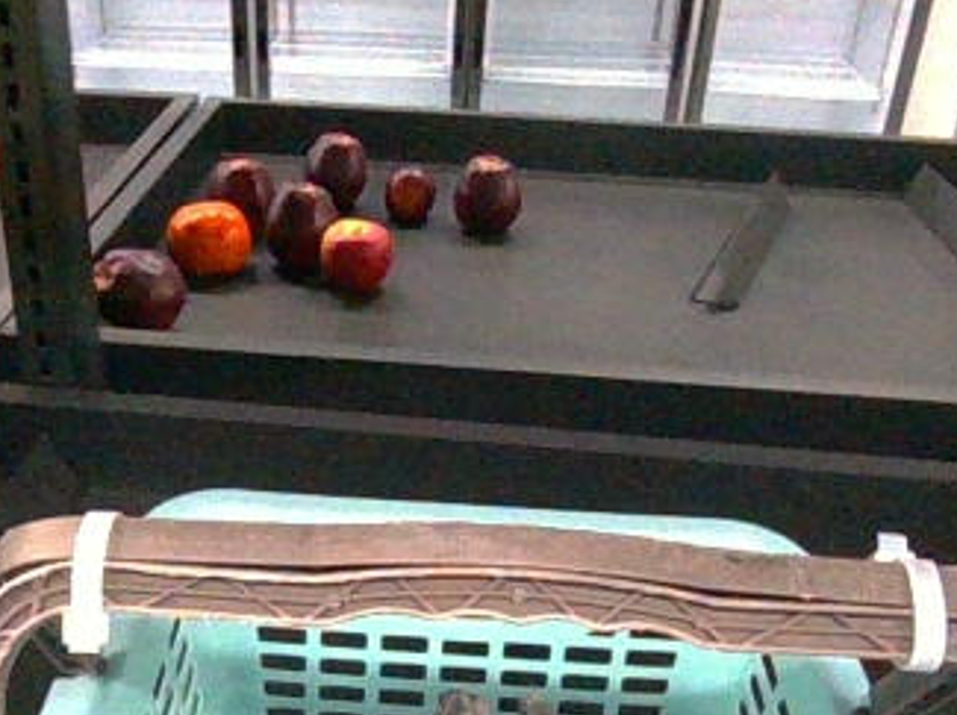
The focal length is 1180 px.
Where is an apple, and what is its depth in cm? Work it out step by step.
Position in the image: (357, 245)
Edge pixels: (357, 219), (357, 292)
Span in pixels = 292 - 219 = 73 px
Actual span ≈ 7.5 cm
Depth = focal length · actual span / span in pixels = 1180 · 7.5 / 73 = 121.2 cm
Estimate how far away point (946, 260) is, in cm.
132.0
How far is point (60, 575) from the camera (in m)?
0.297
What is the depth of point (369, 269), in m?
1.197
